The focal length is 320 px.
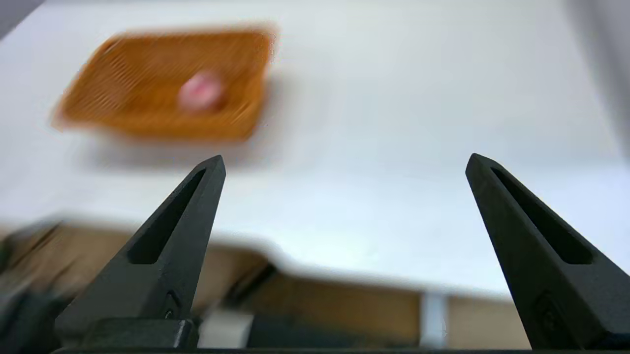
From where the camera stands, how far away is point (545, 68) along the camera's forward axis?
450mm

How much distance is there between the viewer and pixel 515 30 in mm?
495

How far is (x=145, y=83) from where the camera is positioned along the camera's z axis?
0.504 meters

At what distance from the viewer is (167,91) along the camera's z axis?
495 mm

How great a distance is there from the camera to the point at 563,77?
440 mm

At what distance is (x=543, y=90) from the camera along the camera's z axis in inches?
16.95

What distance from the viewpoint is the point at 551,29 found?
1.610 feet

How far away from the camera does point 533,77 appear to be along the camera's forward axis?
1.457ft

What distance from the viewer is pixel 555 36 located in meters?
0.483
